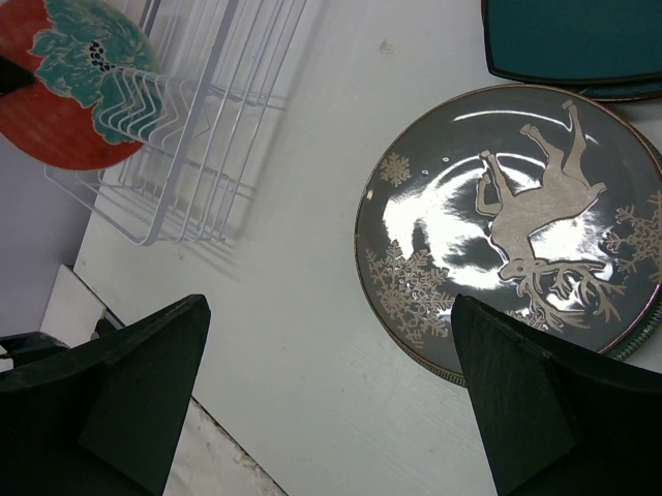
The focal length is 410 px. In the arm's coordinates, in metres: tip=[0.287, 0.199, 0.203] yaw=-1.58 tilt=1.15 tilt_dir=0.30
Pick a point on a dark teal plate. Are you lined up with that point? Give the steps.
Dark teal plate: at (569, 36)
Spot straight below the gripper: (479, 315)
Gap right in the picture ≈ 0.083 m
Gap up in the picture ≈ 0.184 m
Picture right, in the arm's axes = (cos(yaw), sin(yaw)) = (cos(-1.58), sin(-1.58)) = (-0.009, -1.000)
Picture up, in the arm's axes = (-sin(yaw), cos(yaw)) = (1.000, -0.009)
Move = gap right * picture right + gap up * picture up = 0.083 * (-0.009, -1.000) + 0.184 * (1.000, -0.009) = (0.183, -0.085) m
Target = tip + move = (0.287, 0.199) + (0.183, -0.085) = (0.470, 0.114) m
Distance to move = sqrt(0.183^2 + (-0.085)^2) = 0.202 m
Lined up (within 0.02 m)? 0.202 >= 0.02, so no
